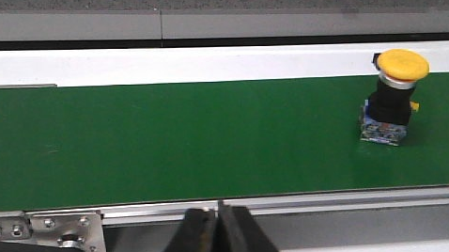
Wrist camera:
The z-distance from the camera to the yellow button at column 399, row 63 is 36.1 cm.
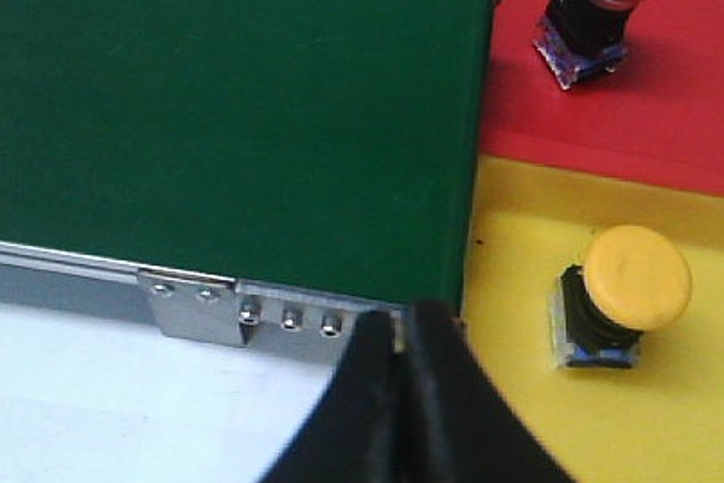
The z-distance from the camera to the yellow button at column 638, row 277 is 31.0 cm.
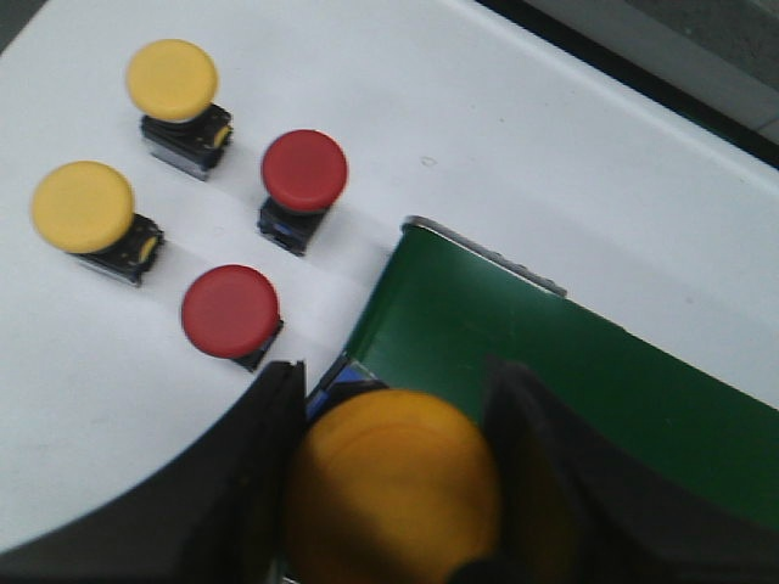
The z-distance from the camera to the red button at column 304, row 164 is 26.1 cm.
